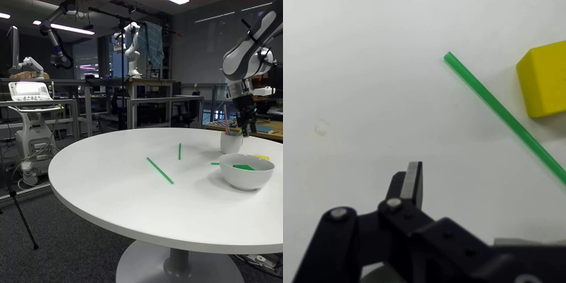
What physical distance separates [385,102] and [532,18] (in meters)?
0.149

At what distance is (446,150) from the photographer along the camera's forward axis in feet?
0.944

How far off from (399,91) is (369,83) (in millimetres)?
28

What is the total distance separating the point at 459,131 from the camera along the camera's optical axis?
28.6cm

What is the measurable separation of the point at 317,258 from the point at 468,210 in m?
0.209

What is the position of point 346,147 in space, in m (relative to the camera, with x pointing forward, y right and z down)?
(0.298, -0.070, 0.005)

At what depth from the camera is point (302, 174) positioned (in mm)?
304

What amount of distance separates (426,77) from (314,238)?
0.685ft

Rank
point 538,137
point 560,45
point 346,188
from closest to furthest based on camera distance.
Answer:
point 560,45 < point 538,137 < point 346,188

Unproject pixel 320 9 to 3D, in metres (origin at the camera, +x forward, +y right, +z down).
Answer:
(0.297, -0.092, -0.117)

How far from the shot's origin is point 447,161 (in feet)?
0.945

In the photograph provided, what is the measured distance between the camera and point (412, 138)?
291 mm

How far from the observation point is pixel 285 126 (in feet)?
0.998

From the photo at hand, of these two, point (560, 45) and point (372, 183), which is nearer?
point (560, 45)

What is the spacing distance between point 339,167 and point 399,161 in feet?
0.181

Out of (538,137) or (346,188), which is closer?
(538,137)

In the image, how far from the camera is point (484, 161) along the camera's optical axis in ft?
0.932

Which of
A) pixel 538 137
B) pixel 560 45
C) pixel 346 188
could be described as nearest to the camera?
pixel 560 45

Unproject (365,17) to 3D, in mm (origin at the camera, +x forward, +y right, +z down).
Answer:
(292, -52, -110)

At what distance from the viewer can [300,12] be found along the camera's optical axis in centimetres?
29.9

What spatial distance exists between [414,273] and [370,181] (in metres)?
0.197

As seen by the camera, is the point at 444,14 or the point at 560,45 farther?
the point at 444,14

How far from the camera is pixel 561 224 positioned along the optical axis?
27.9cm
